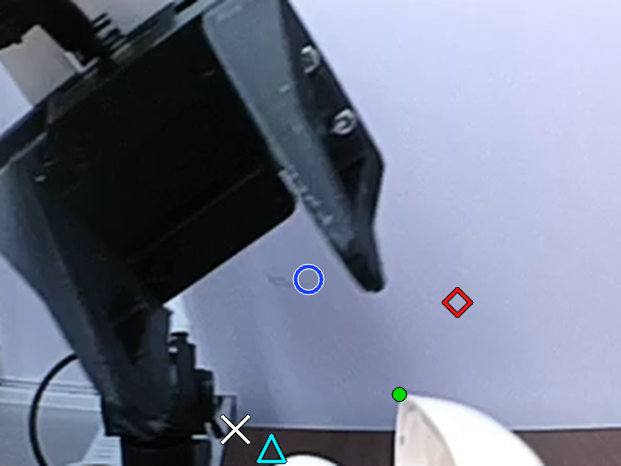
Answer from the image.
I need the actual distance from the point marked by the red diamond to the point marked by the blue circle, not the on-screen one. ~16.4 cm.
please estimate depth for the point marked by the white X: ~71.1 cm.
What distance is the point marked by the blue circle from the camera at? ~74.3 cm.
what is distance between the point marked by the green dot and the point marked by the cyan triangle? ~17.2 cm.
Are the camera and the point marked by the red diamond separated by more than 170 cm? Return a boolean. False
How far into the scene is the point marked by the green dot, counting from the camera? ~76.9 cm.
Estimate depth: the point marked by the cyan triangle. ~67.2 cm.
